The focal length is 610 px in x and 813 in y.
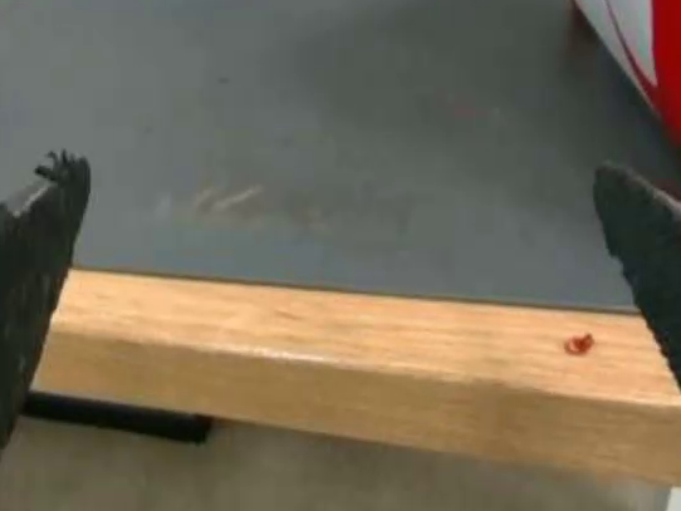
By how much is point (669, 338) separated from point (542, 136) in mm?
180

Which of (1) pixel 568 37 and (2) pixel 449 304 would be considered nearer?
(2) pixel 449 304

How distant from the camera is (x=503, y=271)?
211 mm

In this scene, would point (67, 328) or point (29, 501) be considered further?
point (29, 501)

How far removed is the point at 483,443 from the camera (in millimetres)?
187

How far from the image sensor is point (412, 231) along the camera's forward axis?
231mm

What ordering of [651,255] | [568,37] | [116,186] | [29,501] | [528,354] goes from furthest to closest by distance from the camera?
1. [29,501]
2. [568,37]
3. [116,186]
4. [528,354]
5. [651,255]

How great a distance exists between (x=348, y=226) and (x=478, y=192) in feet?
0.175

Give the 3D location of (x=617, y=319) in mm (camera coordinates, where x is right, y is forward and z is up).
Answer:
(83, 193, -14)

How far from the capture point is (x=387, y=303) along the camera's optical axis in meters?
0.205

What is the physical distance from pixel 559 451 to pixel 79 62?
350 millimetres

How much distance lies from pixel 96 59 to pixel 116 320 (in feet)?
0.796

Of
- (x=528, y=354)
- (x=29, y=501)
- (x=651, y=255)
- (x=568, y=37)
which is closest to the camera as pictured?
(x=651, y=255)

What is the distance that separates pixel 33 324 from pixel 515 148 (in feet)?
0.710

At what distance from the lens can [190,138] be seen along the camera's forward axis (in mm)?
300

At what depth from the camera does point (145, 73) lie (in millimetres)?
371

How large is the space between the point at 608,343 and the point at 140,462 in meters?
1.149

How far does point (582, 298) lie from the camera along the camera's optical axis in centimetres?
20.0

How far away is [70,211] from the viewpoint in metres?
0.116

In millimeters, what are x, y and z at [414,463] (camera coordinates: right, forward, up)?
(134, 1184, -287)

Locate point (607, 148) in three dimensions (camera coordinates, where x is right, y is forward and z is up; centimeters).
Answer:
(11.2, 26.4, 3.4)

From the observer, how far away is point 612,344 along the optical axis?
186 mm
